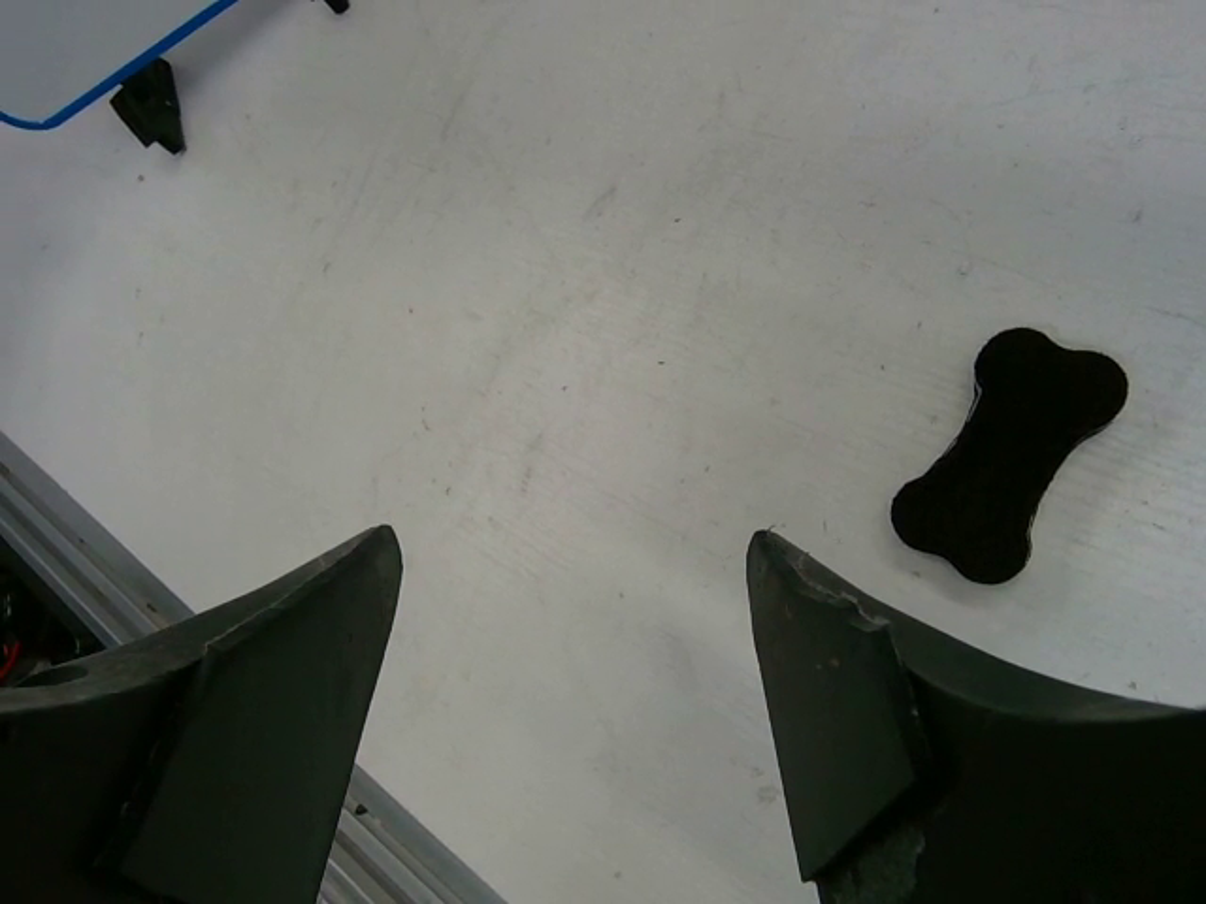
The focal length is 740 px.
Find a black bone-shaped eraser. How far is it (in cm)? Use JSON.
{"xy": [1009, 456], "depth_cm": 20.9}
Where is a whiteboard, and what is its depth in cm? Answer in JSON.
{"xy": [95, 48], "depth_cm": 40.4}
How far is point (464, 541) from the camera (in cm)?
32.2
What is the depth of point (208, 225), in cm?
43.5
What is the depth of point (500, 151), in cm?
33.3
